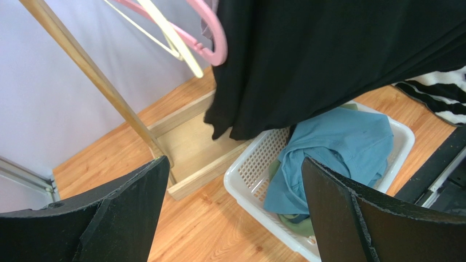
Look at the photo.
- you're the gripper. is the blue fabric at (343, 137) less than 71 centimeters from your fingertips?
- Yes.
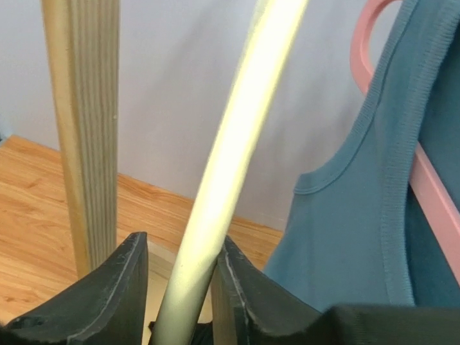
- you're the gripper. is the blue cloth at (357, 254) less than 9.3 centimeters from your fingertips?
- No.
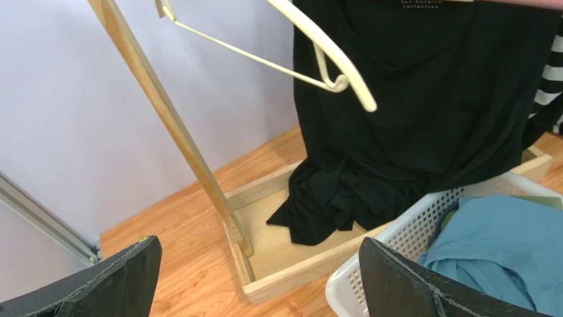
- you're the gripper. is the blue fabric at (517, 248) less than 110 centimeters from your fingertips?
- Yes.
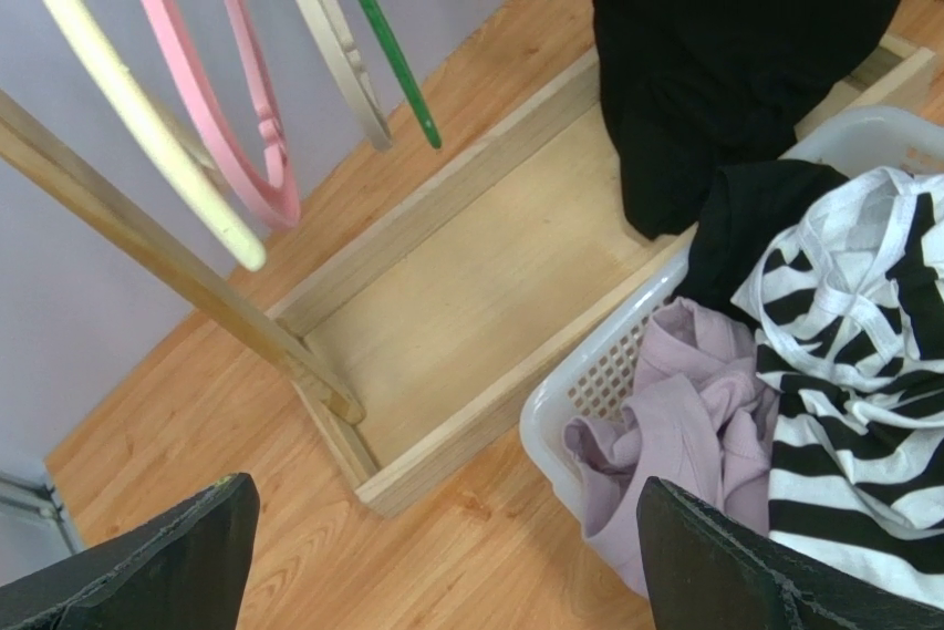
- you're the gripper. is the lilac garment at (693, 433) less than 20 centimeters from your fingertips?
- No.
